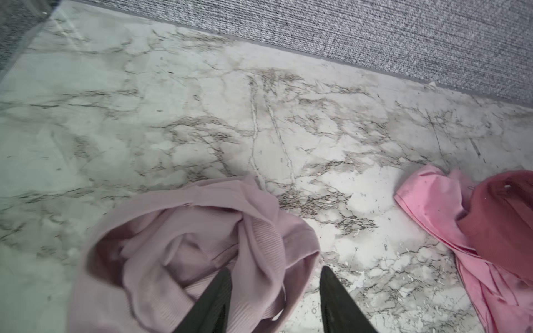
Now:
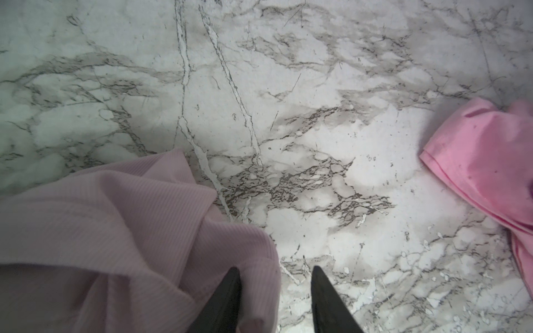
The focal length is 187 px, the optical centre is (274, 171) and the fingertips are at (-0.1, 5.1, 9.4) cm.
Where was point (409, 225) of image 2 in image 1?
[387, 240]
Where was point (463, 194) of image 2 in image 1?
[420, 223]
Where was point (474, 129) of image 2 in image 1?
[425, 183]
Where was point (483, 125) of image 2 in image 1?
[430, 181]
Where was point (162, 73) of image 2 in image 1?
[242, 130]
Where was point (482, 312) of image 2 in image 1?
[437, 306]
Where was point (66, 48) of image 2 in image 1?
[192, 112]
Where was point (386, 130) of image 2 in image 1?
[372, 178]
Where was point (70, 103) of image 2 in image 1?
[191, 142]
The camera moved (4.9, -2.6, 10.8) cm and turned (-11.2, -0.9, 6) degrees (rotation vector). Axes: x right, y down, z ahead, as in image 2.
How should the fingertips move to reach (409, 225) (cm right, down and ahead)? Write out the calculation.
Match in image 1: (387, 240)
Lens distortion: small, but non-square pixels can throw off triangulation
Estimated depth ≈ 18.1 cm
Right of the camera ≈ 13.2 cm
Down from the camera ≈ 4.9 cm
Offset = (right, down, depth) - fingertips = (13.2, 4.9, 18.1) - (-0.1, 5.1, 9.4) = (13.3, -0.2, 8.7) cm
Is that point where the fingertips would close? no
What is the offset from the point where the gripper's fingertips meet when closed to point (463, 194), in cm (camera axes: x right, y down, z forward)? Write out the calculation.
Match in image 1: (420, 223)
Lens distortion: small
Corrected for the turn = (420, 223) rotated by (11.2, 0.9, -6) degrees = (424, 170)
Shift in x = 424 - 463 = -39 px
Pixels from centre = 424 - 274 = 150 px
Depth = (focal length · move right - pixels from centre · move ahead) / shift = (187 · 4.9 - 150 · 10.8) / (-39) = (916.3 - 1620) / (-39) = -703.7 / (-39) = 18.0 cm
Right of the camera ≈ 18.3 cm
Down from the camera ≈ 2.1 cm
Offset = (right, down, depth) - fingertips = (18.3, 2.1, 18.0) - (-0.1, 5.1, 9.4) = (18.4, -3.0, 8.6) cm
Is that point where the fingertips would close? no
